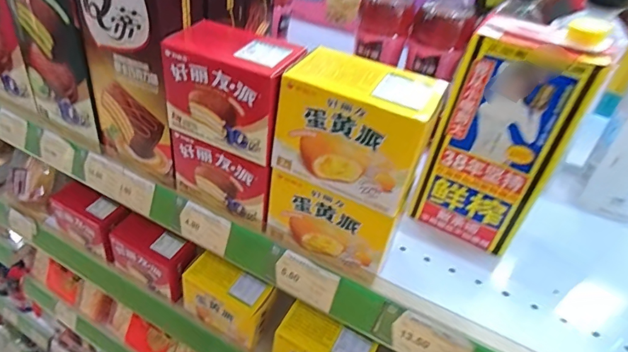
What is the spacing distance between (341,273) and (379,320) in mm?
49

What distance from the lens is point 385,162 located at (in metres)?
0.32

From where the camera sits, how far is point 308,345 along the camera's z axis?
0.53m

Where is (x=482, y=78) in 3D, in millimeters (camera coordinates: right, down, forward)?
(133, -79, 378)

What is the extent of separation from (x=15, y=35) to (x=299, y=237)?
0.38 meters

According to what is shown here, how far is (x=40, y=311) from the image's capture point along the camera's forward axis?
103.9 centimetres

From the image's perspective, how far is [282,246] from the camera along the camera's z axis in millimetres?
426

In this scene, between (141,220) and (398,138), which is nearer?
(398,138)

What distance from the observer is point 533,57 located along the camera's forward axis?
35.1 cm

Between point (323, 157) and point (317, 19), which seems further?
point (317, 19)

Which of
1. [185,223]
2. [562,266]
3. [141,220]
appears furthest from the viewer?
[141,220]

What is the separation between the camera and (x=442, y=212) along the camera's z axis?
1.492ft

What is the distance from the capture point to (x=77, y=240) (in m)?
0.66

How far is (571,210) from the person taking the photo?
549 mm

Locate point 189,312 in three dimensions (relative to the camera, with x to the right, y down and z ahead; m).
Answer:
(-0.172, 0.187, 0.609)

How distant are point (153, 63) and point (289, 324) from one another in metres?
0.34

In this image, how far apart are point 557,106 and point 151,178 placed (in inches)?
14.74

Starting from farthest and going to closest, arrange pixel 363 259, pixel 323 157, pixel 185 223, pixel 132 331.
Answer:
pixel 132 331, pixel 185 223, pixel 363 259, pixel 323 157

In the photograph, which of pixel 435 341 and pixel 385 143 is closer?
pixel 385 143

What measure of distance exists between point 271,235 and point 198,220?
8.3 centimetres

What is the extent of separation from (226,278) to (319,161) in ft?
0.94

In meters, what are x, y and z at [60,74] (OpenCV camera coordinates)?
(-0.271, -0.108, 0.440)

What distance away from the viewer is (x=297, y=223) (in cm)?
40.1
